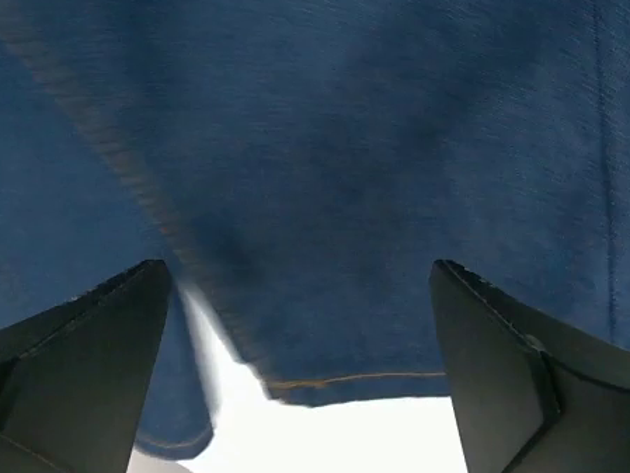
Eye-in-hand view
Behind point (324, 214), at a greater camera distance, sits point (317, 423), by 8.5 centimeters.
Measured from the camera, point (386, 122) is 15.5 centimeters away.
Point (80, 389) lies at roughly 9.8 centimeters from the camera.
